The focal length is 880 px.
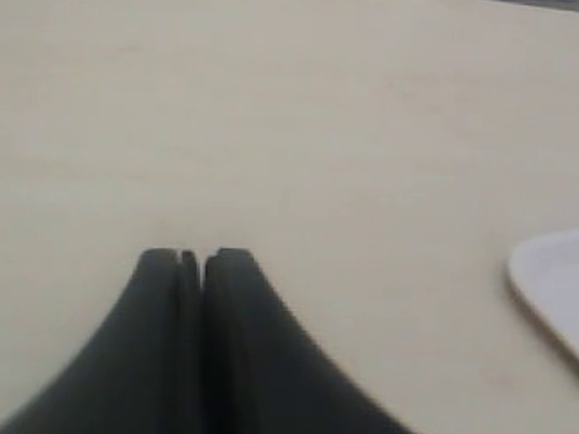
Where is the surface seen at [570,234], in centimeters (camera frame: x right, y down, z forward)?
(13.8, 0.8, 45.5)

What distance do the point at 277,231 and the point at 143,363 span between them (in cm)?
34.9

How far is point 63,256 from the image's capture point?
0.397 metres

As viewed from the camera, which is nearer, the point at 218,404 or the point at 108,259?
the point at 218,404

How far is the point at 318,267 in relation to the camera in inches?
16.46

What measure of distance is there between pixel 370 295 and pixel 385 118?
0.159 meters

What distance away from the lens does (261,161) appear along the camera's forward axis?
0.480 metres

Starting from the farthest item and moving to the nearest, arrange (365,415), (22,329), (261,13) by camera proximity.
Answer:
1. (261,13)
2. (22,329)
3. (365,415)

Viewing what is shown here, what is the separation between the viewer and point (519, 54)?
628 mm

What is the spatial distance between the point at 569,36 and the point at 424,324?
353 millimetres

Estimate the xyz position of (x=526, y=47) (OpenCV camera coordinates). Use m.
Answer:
(0.169, -0.122, 0.641)

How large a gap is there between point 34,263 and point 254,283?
0.305 metres

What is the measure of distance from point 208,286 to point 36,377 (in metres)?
0.259

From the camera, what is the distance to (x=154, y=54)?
560 mm

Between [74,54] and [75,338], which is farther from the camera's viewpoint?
[74,54]

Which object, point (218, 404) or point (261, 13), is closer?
point (218, 404)

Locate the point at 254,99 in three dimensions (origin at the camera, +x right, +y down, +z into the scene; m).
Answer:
(-0.021, -0.072, 0.532)

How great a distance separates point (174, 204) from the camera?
0.438 m

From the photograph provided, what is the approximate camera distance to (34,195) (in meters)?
0.428

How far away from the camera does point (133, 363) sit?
0.085 meters

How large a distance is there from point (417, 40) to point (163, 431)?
0.583 m

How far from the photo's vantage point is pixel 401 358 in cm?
38.0

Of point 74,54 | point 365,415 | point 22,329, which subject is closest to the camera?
point 365,415
